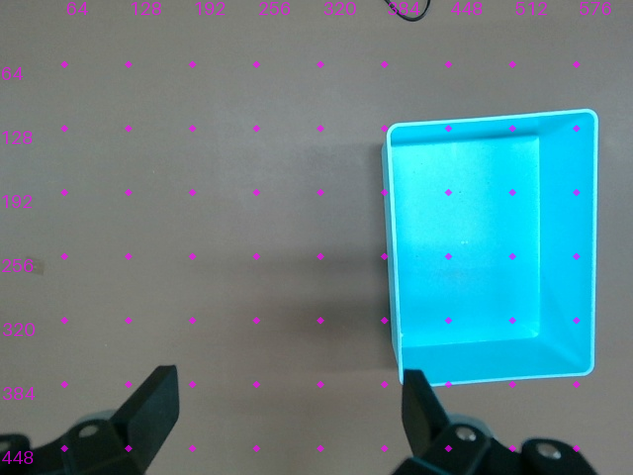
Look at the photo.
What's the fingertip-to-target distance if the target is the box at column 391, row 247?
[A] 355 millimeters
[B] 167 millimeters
A
